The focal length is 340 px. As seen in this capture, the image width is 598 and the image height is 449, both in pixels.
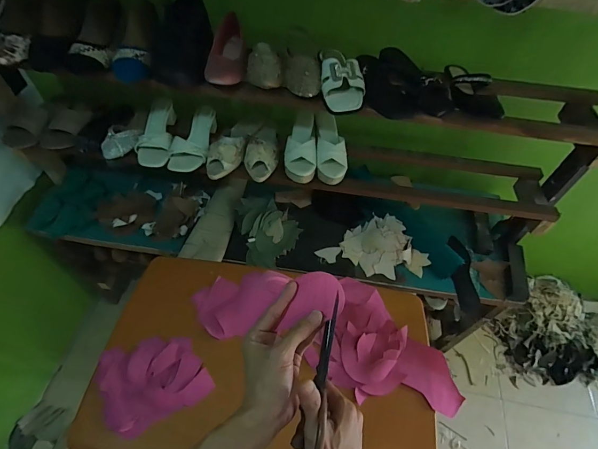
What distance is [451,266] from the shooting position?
995mm

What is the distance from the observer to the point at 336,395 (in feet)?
1.273

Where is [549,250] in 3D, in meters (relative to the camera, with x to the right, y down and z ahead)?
(1.187, 0.127, 1.594)

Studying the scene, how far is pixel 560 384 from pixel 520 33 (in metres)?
1.354

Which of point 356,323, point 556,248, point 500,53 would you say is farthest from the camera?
point 556,248

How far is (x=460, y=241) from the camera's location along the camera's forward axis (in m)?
1.095

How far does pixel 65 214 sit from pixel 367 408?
103.1cm

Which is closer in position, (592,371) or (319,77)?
(319,77)

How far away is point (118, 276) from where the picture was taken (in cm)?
138.3

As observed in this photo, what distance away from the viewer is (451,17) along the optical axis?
0.930 m

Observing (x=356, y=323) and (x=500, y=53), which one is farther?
(x=500, y=53)

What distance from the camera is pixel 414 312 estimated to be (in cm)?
83.9

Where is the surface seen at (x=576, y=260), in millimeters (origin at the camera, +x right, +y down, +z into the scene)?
(1277, 170, 1547)

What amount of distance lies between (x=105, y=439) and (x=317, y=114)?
0.872 meters

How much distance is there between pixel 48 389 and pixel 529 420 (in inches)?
74.89

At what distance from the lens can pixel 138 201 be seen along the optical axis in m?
1.098

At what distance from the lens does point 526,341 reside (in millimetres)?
1452

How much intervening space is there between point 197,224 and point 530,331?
148.4cm

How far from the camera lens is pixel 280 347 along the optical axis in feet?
1.183

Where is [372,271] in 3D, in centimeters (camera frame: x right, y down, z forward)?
(22.5, 14.4, 101.8)

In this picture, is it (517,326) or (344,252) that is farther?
(517,326)

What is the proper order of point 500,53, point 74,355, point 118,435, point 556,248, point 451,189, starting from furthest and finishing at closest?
point 556,248
point 74,355
point 451,189
point 500,53
point 118,435

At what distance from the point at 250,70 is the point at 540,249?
160.5 centimetres
